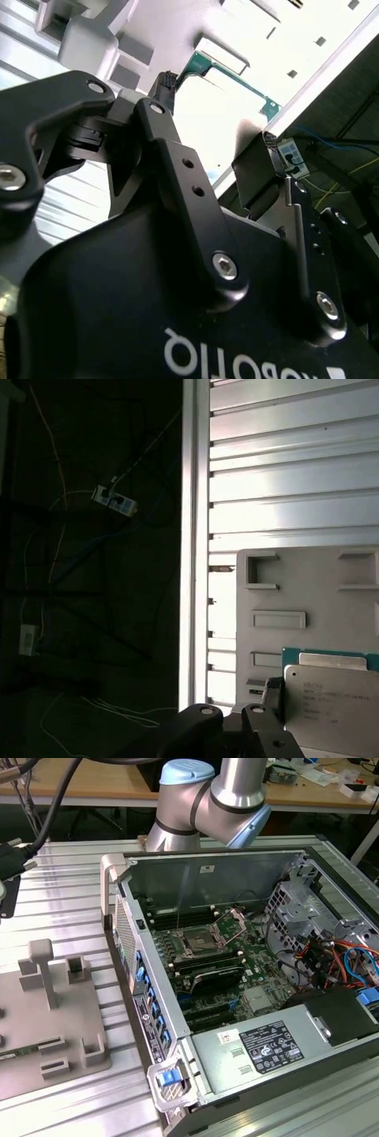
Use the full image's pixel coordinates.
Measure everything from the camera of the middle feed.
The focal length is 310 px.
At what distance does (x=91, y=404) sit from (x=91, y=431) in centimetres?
12.6

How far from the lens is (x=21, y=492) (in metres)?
1.450

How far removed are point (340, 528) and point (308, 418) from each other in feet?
0.421

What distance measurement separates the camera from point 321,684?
149mm

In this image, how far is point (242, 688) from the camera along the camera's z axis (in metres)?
0.342

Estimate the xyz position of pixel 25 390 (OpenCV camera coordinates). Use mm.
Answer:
(-802, -868, 1496)

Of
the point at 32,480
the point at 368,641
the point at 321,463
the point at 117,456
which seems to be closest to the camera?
the point at 368,641

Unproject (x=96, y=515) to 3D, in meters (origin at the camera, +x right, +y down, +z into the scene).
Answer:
(-0.385, -0.221, 1.288)

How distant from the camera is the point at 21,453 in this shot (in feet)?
4.823

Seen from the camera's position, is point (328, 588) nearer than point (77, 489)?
Yes

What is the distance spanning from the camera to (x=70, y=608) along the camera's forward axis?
4.191 feet

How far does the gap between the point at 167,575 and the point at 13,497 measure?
0.905 m

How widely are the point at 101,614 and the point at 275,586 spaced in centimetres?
102.5

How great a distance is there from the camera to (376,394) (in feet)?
1.087

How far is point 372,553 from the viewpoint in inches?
11.66

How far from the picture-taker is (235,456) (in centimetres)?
37.7

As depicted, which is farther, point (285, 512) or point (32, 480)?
point (32, 480)
